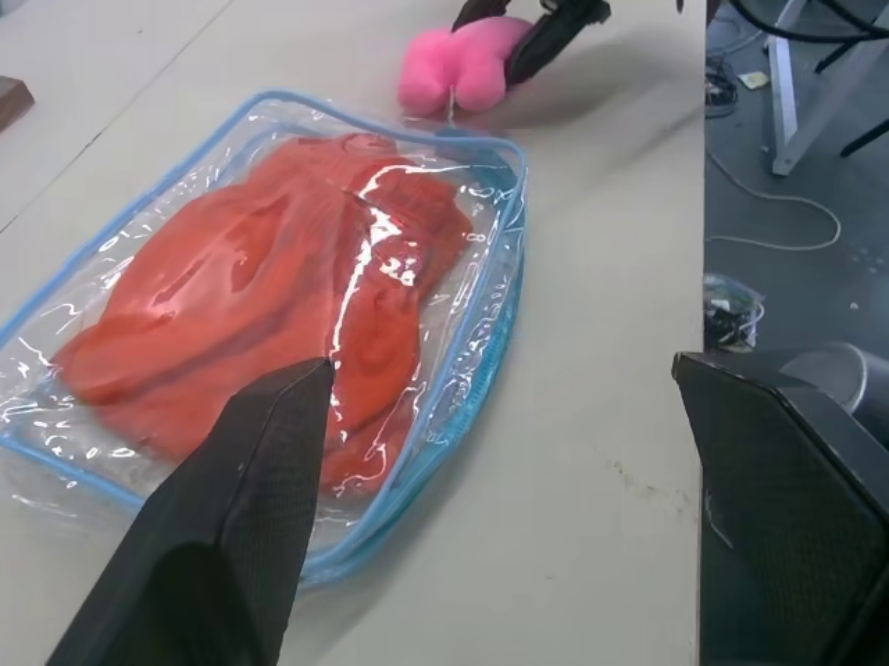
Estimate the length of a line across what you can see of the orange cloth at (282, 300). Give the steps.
Real span ~ 14.0 cm
Endpoints: (136, 255), (418, 342)
Span in the image = sqrt((418 - 136)**2 + (342 - 255)**2) = 295 px
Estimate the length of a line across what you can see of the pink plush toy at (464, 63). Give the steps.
Real span ~ 5.2 cm
Endpoints: (462, 28), (468, 109)
Span in the image = sqrt((468 - 462)**2 + (109 - 28)**2) = 81 px
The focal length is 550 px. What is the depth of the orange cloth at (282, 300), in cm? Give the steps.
Depth = focal length * real span / span in the image = 550 * 14.0 / 295 = 26.1 cm
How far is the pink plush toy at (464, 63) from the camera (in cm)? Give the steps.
Depth = focal length * real span / span in the image = 550 * 5.2 / 81 = 35.3 cm
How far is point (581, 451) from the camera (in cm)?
24.6
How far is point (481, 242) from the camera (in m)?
0.286
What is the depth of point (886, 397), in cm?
34.9
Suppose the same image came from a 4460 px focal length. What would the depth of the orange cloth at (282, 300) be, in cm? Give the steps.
Depth = focal length * real span / span in the image = 4460 * 14.0 / 295 = 211.7 cm
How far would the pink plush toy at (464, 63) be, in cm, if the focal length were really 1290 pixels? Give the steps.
Depth = focal length * real span / span in the image = 1290 * 5.2 / 81 = 82.8 cm
